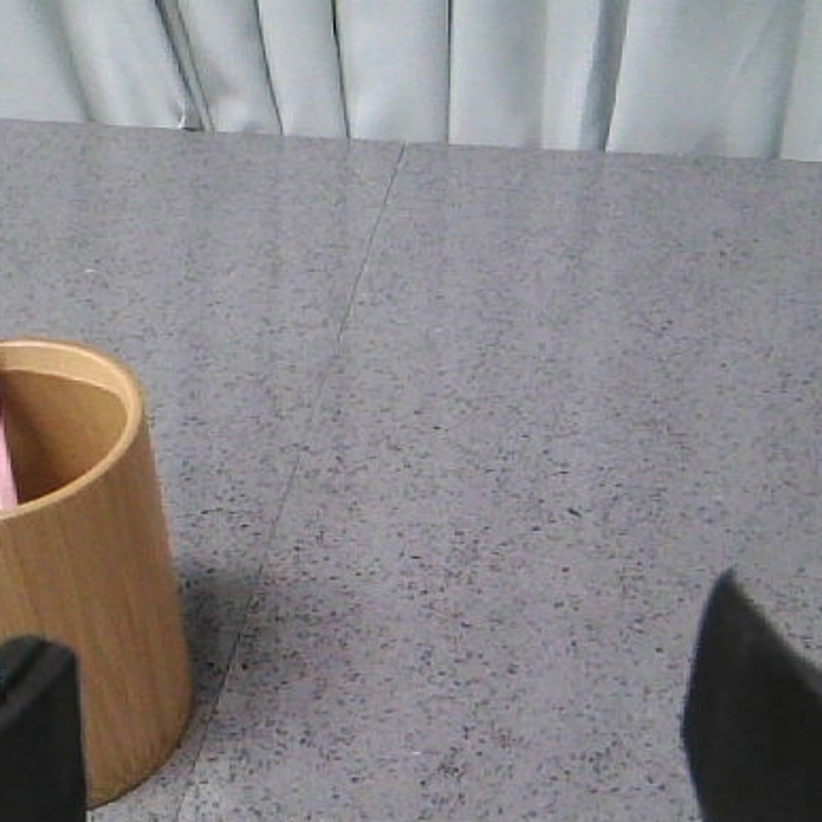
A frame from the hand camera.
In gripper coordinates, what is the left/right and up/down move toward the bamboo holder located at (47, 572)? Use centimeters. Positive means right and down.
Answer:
[-8.5, 6.4]
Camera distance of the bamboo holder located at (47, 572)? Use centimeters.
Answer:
27.6
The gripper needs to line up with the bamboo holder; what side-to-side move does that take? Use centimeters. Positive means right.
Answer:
-8.5
